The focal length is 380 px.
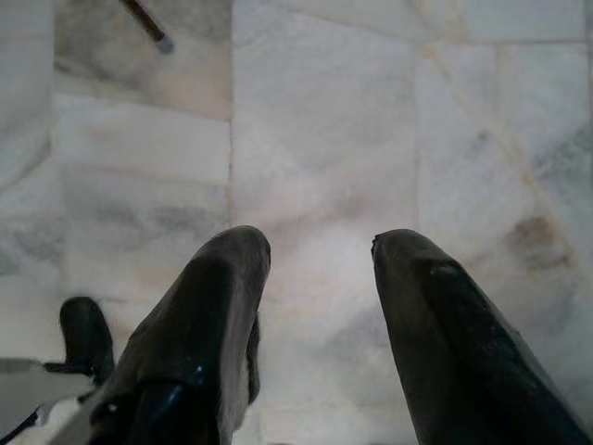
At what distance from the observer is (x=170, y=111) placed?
0.65 metres

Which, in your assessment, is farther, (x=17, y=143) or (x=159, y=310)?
(x=17, y=143)

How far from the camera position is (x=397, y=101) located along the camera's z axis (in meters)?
0.65

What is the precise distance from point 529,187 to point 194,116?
596 mm

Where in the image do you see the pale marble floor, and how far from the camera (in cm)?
(324, 121), 64.8 cm

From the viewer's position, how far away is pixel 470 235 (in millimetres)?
644

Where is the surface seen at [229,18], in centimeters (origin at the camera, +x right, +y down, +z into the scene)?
(-11.5, -35.3, 64.9)

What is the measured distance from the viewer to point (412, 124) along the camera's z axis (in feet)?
2.13

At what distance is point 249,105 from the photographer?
0.65m

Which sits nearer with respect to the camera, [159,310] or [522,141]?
[159,310]

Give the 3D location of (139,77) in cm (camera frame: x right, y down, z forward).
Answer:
(-27.0, -24.8, 64.5)

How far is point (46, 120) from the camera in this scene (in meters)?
0.64

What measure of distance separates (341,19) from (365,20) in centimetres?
4.3

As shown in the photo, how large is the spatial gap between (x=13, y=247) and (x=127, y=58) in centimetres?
38.0

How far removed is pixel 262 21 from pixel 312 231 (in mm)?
376

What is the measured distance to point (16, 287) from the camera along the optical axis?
64.1 cm

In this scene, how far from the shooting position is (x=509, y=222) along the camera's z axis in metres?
0.65
